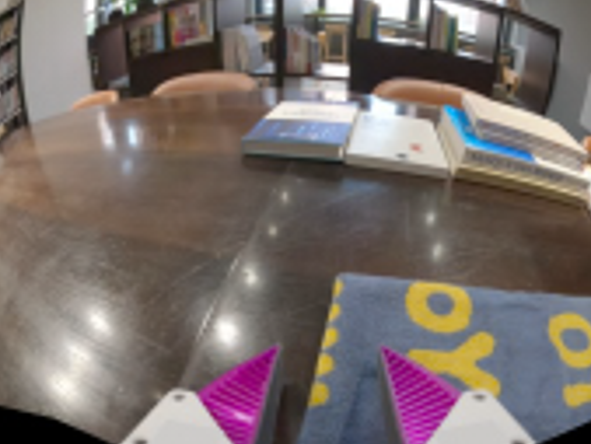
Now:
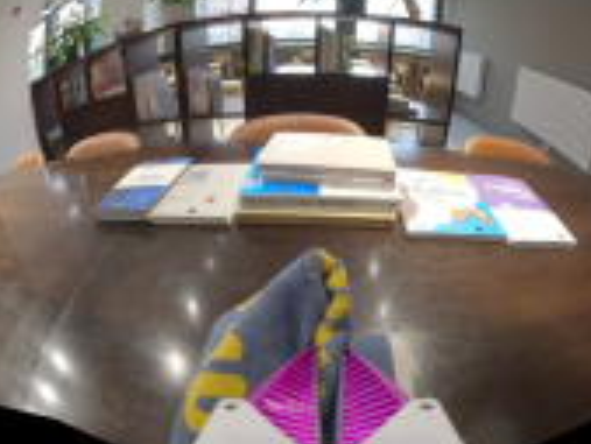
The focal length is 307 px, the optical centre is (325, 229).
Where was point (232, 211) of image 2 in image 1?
[453, 163]
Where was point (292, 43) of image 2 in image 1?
hidden
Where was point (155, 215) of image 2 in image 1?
[353, 153]
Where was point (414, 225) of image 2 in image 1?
out of view
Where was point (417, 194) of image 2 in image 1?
hidden
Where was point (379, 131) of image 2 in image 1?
hidden
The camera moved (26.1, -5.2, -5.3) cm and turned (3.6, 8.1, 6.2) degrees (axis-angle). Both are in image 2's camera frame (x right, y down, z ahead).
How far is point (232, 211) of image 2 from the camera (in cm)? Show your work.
In image 1: (453, 163)
Lens distortion: too large to triangulate
Estimated depth ≈ 48.7 cm
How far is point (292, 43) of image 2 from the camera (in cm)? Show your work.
In image 1: hidden, so can't triangulate
Estimated depth ≈ 464.6 cm
